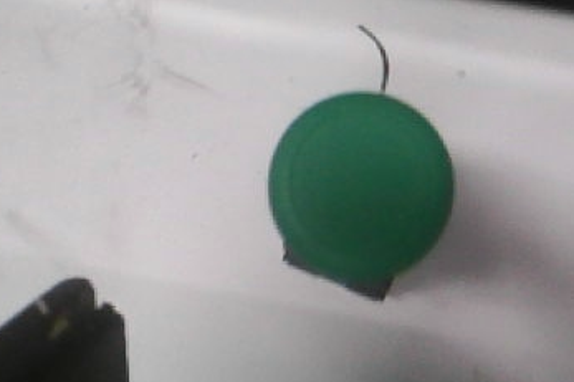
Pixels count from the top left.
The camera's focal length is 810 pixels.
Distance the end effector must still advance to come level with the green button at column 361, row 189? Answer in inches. 2.1 in
